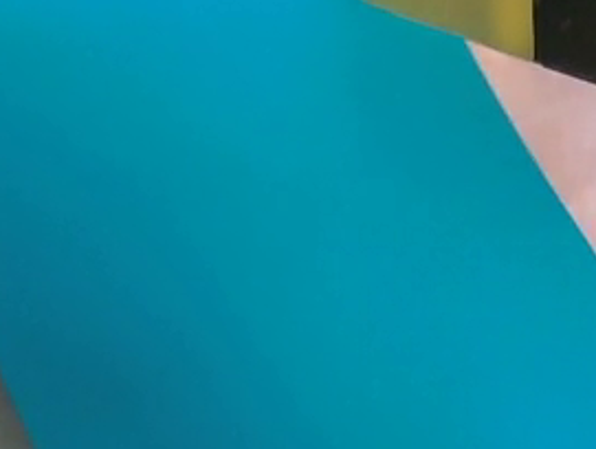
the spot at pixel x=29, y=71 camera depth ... 11.2 centimetres
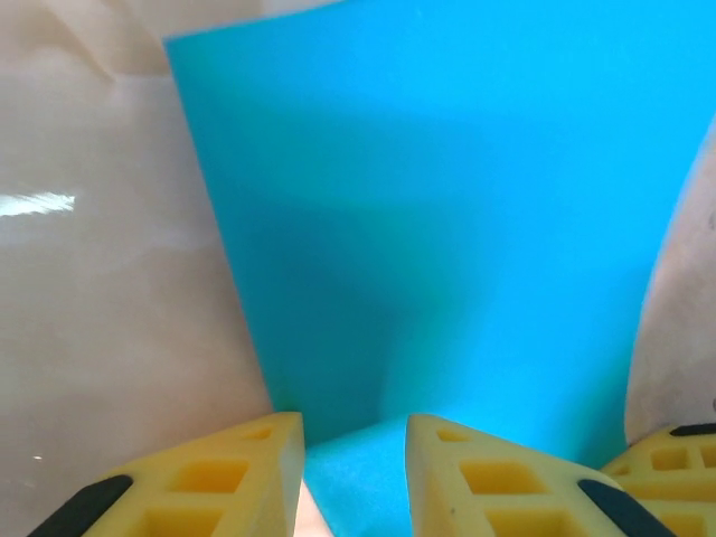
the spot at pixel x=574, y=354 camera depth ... 12.3 centimetres
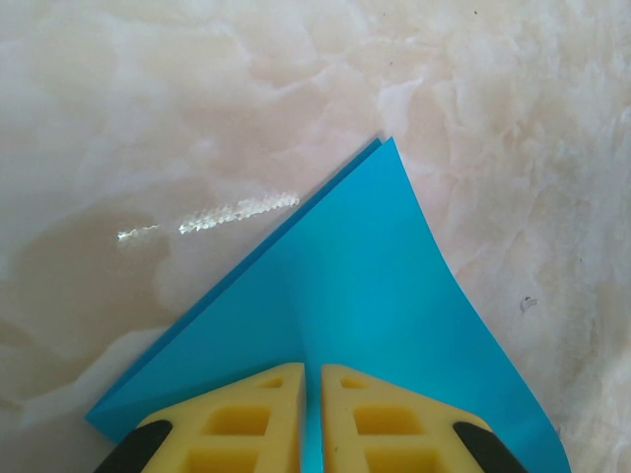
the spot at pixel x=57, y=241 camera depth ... 6.6 centimetres
